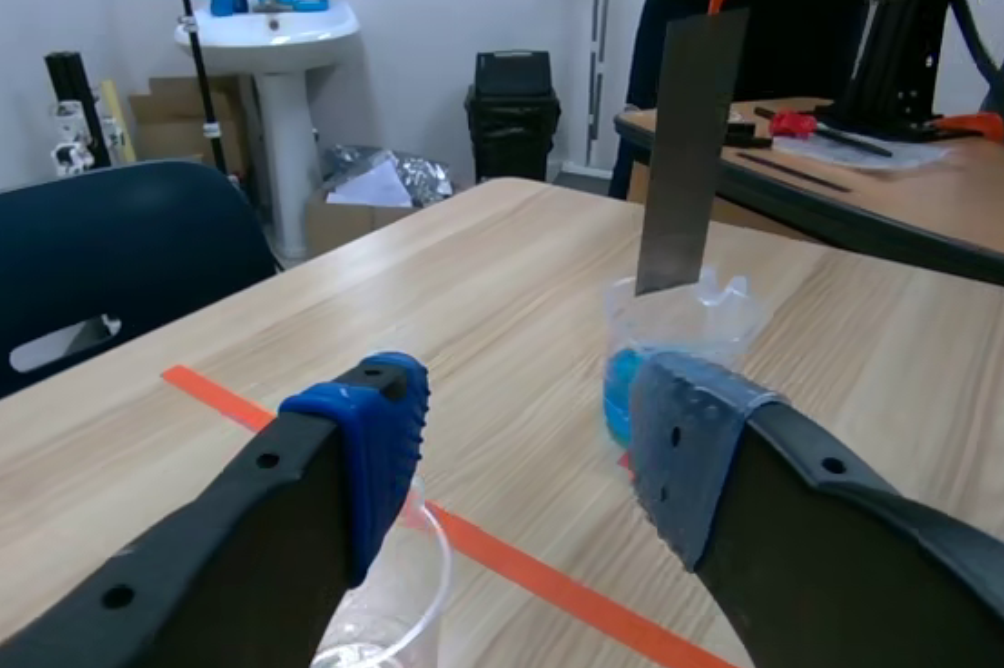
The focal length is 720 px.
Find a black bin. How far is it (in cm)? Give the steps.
Pixel: (512, 102)
Edge pixels: (469, 116), (560, 116)
Span in pixels = 560 − 469 = 91 px
Actual span ≈ 30.4 cm
Distance = focal length × actual span ÷ span in pixels = 720 × 30.4 ÷ 91 = 240.5 cm
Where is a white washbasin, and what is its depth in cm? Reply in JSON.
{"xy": [282, 42], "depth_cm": 217.1}
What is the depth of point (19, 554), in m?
0.383
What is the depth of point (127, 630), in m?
0.069
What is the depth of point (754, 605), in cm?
11.1
